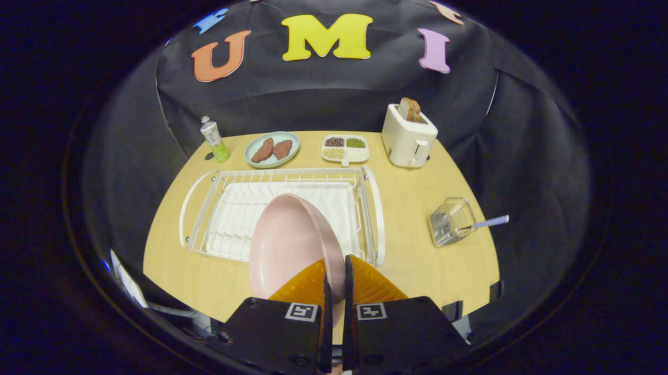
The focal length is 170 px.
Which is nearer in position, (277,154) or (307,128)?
(277,154)

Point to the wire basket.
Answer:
[450, 221]

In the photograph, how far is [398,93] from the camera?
616 mm

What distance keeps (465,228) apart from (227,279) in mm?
542

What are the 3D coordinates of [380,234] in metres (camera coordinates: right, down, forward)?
(0.075, 0.088, 0.260)

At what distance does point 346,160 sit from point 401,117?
0.247 meters

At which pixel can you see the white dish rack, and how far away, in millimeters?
(366,208), 350 millimeters

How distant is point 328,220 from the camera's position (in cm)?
39.3

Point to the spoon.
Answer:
(490, 222)

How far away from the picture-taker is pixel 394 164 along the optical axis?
0.552 meters

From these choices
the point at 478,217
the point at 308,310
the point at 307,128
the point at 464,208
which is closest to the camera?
the point at 308,310

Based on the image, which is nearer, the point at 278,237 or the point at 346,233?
the point at 278,237

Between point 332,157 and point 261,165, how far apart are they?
238mm

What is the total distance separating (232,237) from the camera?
34.9 centimetres

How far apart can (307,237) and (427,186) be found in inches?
17.13

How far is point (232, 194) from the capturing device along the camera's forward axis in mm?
440

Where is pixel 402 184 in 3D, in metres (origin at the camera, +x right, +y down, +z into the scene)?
(0.207, -0.010, 0.487)

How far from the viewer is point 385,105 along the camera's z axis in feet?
2.198

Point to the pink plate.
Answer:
(284, 246)

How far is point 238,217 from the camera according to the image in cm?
39.2

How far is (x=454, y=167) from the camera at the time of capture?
53.9 cm
